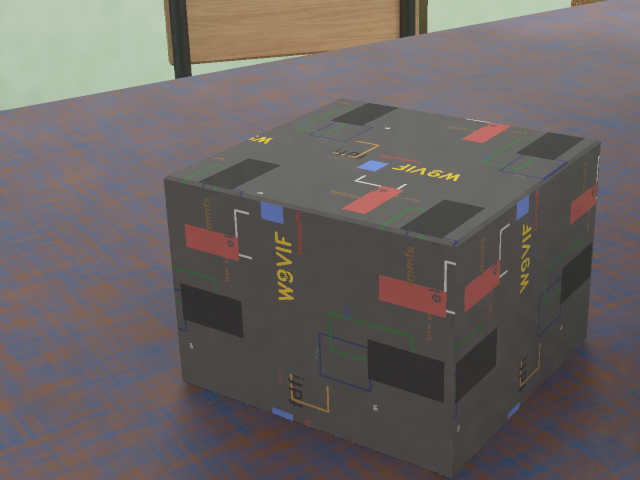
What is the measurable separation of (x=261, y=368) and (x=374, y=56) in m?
0.382

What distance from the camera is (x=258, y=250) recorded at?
0.271 metres

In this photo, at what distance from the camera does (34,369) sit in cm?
31.6

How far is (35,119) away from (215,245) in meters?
0.294

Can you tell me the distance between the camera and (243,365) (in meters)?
0.289

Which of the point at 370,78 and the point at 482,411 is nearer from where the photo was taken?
the point at 482,411

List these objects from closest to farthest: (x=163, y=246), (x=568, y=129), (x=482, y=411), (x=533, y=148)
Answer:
(x=482, y=411) < (x=533, y=148) < (x=163, y=246) < (x=568, y=129)

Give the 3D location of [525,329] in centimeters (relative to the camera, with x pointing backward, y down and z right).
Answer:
(-28.0, 2.3, 5.2)

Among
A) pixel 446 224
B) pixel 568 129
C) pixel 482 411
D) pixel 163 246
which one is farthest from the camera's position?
pixel 568 129

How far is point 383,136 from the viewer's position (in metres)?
0.306

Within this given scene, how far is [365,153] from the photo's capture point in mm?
293

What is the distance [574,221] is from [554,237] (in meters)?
0.013

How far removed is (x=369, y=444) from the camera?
273 mm

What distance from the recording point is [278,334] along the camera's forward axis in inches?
10.93

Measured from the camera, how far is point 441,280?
0.242m

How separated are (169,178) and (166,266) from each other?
0.332 ft

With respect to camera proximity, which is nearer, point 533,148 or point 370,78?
point 533,148

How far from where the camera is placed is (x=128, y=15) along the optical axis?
11.630 ft

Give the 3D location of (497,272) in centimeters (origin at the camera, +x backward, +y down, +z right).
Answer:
(-25.8, 0.8, 4.2)

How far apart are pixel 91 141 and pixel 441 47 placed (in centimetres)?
23.9

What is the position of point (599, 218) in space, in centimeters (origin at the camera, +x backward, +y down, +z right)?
(-40.5, -0.8, 10.3)

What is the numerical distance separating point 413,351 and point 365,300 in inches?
0.64
